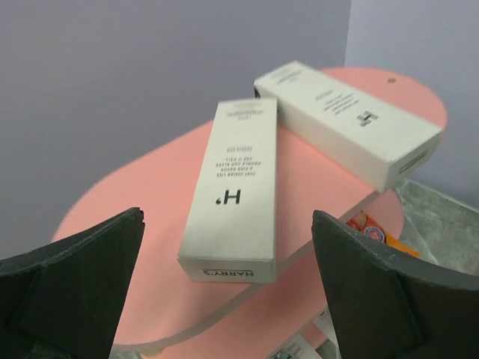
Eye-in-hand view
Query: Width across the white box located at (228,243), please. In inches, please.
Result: ~2.2 in.
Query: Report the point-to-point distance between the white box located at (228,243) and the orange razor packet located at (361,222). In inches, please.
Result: ~9.8 in.
